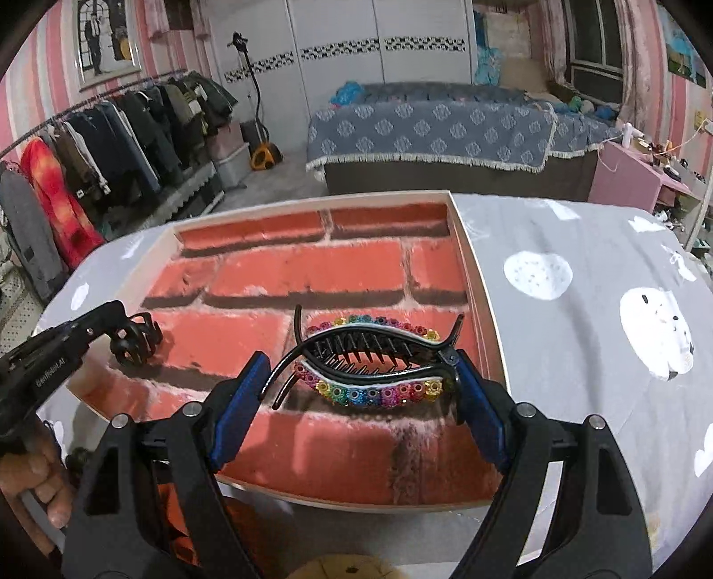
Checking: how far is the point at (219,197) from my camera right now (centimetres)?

224.9cm.

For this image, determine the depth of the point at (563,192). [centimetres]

123.3cm.

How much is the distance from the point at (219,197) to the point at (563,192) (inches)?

107.0in.

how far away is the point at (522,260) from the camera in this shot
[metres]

0.202m.

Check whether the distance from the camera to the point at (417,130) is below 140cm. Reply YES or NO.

YES.

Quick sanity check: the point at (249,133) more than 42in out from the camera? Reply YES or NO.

YES.

